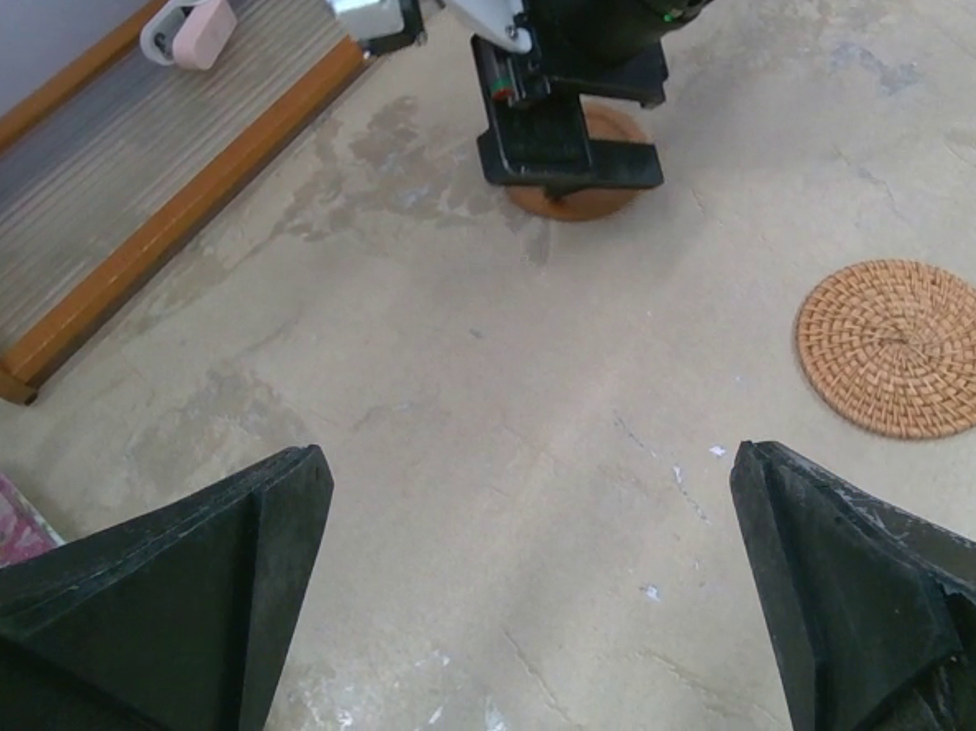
lateral delta fingertips to the round tan wooden coaster at [906, 353]
Use a full sentence.
=> The side-to-side move that centers the gripper on the round tan wooden coaster at [906, 353] is 6.6 in to the right.
What's the depth to the round tan wooden coaster at [906, 353]? Use a full sentence.
=> Measured from the camera, the round tan wooden coaster at [906, 353] is 13.3 in away.
